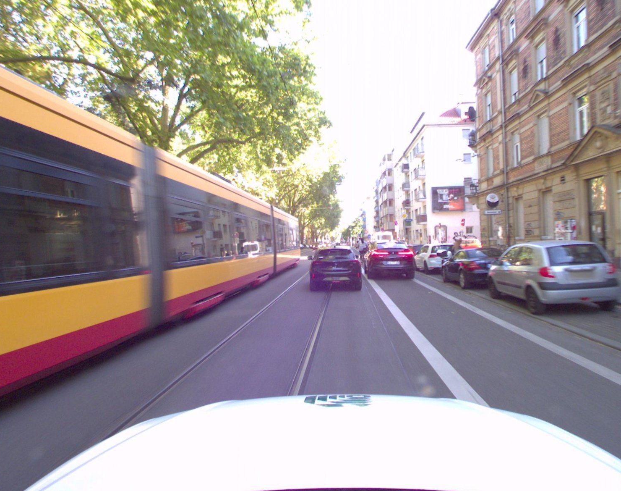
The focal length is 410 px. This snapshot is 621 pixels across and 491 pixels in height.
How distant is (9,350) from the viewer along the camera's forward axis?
381 centimetres

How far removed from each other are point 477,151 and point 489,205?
6.27 meters

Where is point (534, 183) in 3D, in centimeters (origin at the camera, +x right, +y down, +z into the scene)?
(1185, -322, 2076)

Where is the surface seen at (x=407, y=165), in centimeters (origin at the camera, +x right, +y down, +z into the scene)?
(1421, -1139, 5780)

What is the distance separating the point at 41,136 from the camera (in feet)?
14.4

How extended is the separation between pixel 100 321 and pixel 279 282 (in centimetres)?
1150

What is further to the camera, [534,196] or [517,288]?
[534,196]

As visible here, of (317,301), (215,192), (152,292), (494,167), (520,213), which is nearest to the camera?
(152,292)

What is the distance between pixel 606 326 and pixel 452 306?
10.6 feet

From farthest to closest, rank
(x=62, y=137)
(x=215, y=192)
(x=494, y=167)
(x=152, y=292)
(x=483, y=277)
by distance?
(x=494, y=167), (x=483, y=277), (x=215, y=192), (x=152, y=292), (x=62, y=137)

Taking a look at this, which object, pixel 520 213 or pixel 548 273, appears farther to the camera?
pixel 520 213

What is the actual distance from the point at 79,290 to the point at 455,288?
37.9 ft

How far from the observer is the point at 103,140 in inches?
214

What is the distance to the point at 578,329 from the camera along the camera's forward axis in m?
6.69

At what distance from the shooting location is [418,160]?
5095 cm

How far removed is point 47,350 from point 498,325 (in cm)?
687

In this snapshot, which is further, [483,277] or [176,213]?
[483,277]

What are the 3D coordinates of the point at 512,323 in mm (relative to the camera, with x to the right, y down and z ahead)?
(3860, 1453, 7546)

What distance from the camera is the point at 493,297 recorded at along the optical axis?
1068 centimetres

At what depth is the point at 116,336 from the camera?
5.51 m

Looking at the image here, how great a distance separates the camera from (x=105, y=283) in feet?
17.3

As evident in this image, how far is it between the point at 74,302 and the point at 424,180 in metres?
47.2

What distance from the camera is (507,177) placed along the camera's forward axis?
23987mm
